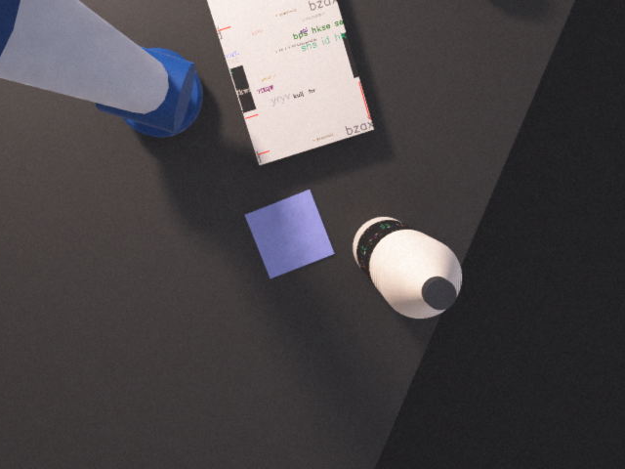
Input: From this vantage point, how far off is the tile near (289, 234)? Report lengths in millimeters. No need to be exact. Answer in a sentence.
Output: In camera coordinates, the tile near (289, 234) has a depth of 893mm.
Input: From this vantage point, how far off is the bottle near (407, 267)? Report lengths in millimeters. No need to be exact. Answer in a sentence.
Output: In camera coordinates, the bottle near (407, 267) has a depth of 643mm.
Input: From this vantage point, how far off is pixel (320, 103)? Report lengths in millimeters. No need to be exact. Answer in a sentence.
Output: In camera coordinates, pixel (320, 103) has a depth of 844mm.
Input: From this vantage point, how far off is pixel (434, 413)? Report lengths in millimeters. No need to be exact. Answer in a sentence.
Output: In camera coordinates, pixel (434, 413) has a depth of 1634mm.
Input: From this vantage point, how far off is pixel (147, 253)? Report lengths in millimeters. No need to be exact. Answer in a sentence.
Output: In camera coordinates, pixel (147, 253) has a depth of 886mm.
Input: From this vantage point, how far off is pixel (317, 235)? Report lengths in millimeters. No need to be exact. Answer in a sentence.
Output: In camera coordinates, pixel (317, 235) has a depth of 896mm.
